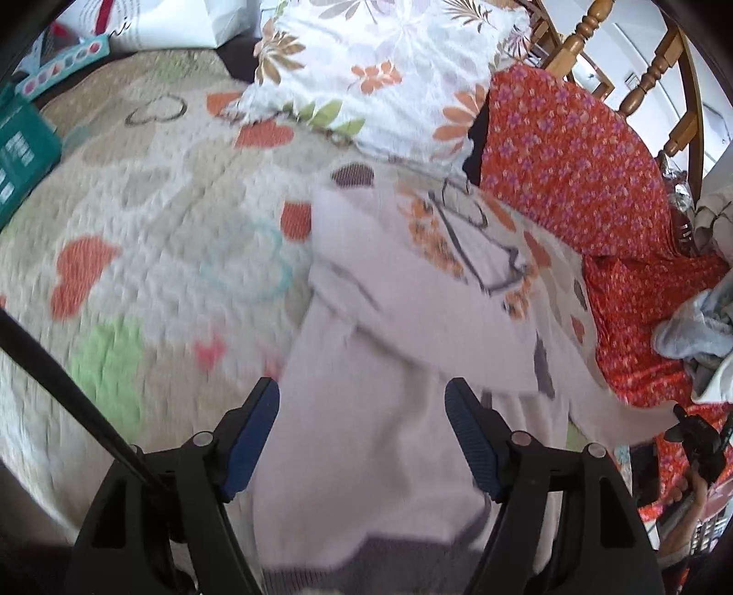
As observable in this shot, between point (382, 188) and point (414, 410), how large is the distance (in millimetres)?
298

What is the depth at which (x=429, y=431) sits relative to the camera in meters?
0.234

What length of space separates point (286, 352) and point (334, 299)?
2.87 inches

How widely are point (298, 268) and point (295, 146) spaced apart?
0.213 m

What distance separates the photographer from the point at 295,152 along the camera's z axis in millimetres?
348

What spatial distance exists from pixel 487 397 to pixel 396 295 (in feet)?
0.488

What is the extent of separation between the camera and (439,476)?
0.213 meters

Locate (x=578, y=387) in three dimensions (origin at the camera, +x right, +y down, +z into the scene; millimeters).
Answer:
(382, 143, 374)

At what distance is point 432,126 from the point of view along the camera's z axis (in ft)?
1.247

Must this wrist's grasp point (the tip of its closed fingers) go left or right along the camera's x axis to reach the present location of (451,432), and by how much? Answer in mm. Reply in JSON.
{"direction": "right", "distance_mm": 84}

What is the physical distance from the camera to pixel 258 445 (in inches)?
3.25

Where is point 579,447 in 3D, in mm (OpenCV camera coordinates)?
(346, 226, 307)

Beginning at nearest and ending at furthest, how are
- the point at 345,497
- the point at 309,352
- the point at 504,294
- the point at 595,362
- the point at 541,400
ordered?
the point at 345,497
the point at 309,352
the point at 541,400
the point at 504,294
the point at 595,362

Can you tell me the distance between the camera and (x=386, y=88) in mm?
336

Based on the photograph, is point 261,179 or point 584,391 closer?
point 261,179

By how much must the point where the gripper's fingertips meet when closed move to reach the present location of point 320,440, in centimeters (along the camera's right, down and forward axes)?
(-3.3, 6.8, 6.8)

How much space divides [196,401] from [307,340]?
10.7 centimetres

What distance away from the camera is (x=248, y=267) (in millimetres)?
249

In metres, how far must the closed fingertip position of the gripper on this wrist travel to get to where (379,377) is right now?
0.118

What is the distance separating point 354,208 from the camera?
34.0 cm

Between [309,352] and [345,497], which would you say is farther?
[309,352]

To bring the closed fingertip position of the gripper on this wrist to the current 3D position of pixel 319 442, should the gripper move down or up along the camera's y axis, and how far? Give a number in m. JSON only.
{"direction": "down", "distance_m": 0.070}

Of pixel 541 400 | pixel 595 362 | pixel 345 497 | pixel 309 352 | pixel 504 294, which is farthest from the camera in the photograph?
pixel 595 362

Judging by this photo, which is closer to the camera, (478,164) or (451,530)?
(451,530)

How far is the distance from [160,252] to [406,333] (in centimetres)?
25.5

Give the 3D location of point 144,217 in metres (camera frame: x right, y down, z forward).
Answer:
(-0.223, -0.091, 0.212)

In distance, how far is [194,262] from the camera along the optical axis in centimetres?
22.5
